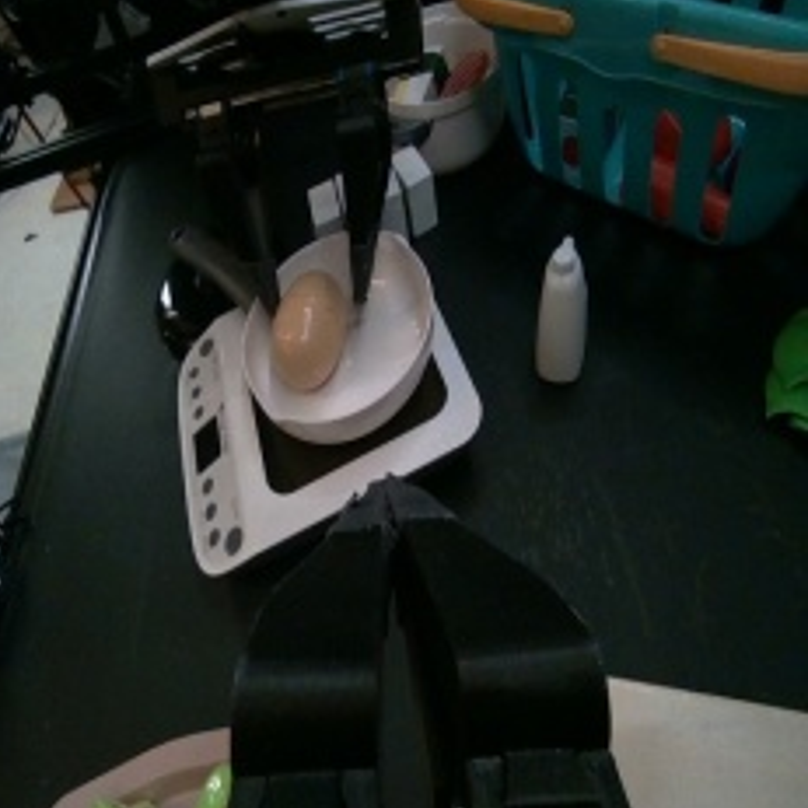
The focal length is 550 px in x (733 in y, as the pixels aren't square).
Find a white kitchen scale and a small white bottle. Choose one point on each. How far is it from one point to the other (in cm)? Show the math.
White kitchen scale: pixel (302, 508), depth ≈ 29.5 cm
Small white bottle: pixel (557, 320), depth ≈ 30.3 cm
Gap across the image ≈ 16.0 cm
Depth gap = 30.3 − 29.5 = 0.8 cm
Distance = √(gap across the image² + depth gap²) = √(16.0² + 0.8²) = 16.0 cm
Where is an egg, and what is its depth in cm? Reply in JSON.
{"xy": [313, 327], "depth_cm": 30.2}
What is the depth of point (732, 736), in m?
0.146
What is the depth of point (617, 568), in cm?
27.4
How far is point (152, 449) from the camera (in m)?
0.381
